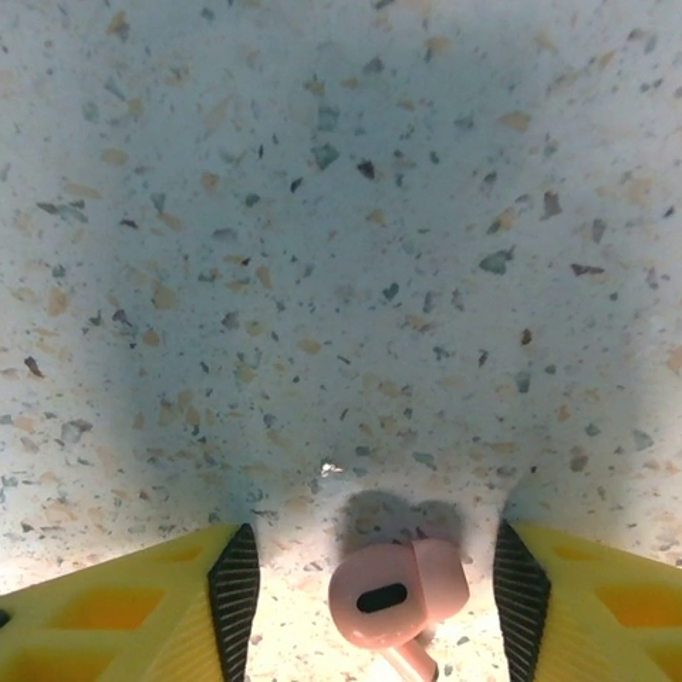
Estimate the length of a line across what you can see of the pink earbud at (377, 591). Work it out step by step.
Real size ≈ 2.0 cm
Edges: (334, 574), (445, 618)
Size in the image = √((445 - 334)² + (618 - 574)²) = 119 px
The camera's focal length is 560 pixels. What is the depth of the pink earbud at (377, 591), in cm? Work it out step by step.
Depth = focal length · real size / size in the image = 560 · 2.0 / 119 = 9.4 cm
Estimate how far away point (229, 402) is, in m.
0.086
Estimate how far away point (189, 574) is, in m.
0.071
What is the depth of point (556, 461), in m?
0.086
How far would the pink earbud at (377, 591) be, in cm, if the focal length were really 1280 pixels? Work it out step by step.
Depth = focal length · real size / size in the image = 1280 · 2.0 / 119 = 21.5 cm
